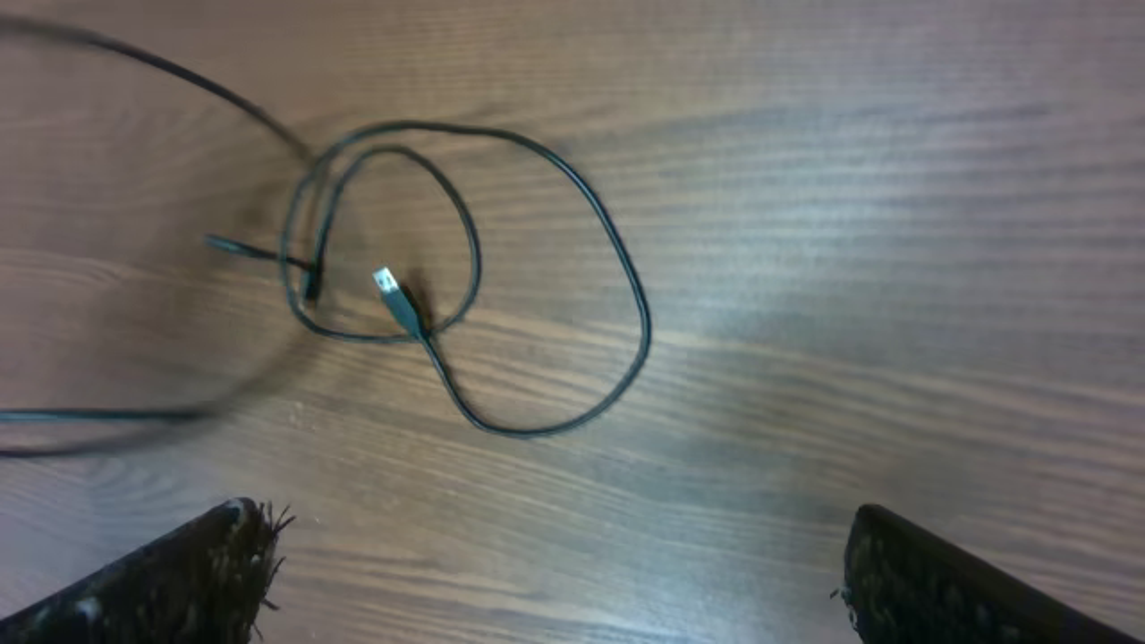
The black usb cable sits 0.397 m from the camera.
